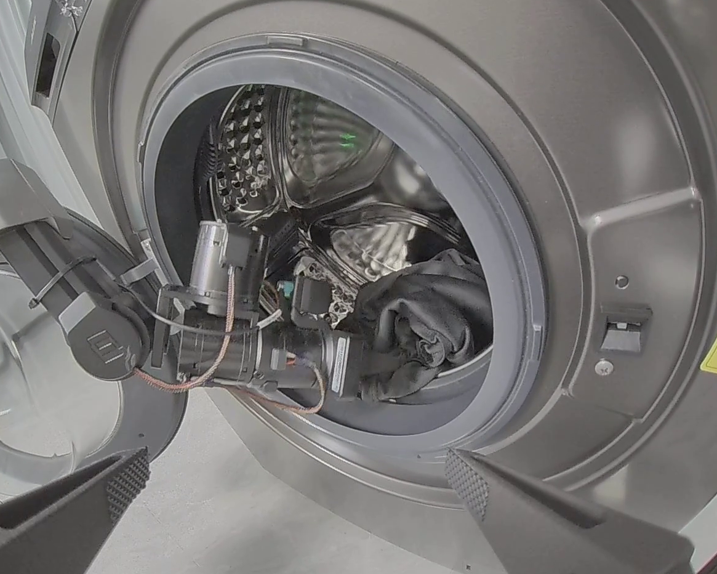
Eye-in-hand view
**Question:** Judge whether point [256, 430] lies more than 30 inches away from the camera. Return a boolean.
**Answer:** False

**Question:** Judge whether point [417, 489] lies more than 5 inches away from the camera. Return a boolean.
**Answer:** True

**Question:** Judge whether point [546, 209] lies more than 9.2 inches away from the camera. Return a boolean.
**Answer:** False

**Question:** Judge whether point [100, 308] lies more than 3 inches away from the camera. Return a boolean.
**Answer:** True

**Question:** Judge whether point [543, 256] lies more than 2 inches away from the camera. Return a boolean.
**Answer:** True

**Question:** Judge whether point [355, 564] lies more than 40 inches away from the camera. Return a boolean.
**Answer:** False

